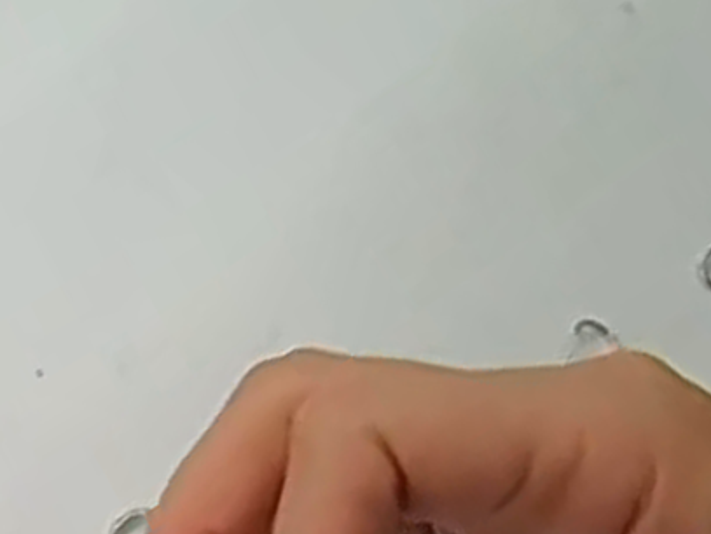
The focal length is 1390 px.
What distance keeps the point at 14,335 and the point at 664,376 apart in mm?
207

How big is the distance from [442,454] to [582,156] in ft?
0.668

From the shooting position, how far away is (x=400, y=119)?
387 mm

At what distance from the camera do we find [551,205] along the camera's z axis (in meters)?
0.371

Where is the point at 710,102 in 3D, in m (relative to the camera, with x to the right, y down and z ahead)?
(0.093, -0.044, 0.377)

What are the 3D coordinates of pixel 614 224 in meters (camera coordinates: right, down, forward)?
(0.066, -0.011, 0.365)

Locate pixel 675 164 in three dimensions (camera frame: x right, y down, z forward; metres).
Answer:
(0.082, -0.027, 0.370)

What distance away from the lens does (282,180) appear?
0.381m

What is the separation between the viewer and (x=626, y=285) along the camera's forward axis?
355 mm

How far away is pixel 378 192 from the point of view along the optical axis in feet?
1.241

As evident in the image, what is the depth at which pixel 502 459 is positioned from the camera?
0.614 feet

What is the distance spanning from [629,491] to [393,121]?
0.211 m

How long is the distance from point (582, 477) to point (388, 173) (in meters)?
0.200

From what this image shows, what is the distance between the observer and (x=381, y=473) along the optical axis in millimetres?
185

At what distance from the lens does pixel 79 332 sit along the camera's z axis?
1.174ft

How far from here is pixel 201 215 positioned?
377mm
